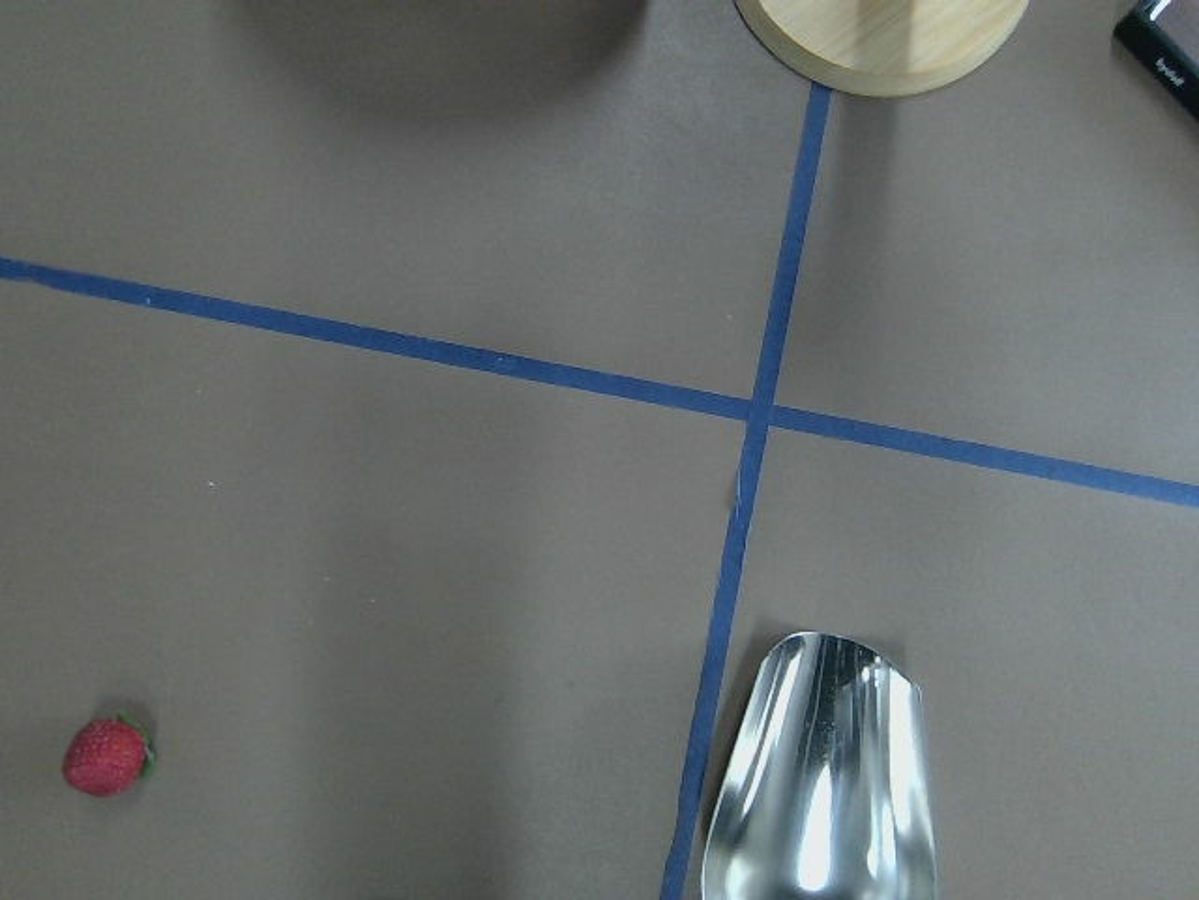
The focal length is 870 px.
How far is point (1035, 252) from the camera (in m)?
0.41
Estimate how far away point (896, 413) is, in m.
0.41
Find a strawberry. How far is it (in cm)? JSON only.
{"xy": [109, 754], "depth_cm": 36.6}
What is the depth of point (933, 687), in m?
0.40
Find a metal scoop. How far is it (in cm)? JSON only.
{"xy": [821, 816], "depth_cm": 37.6}
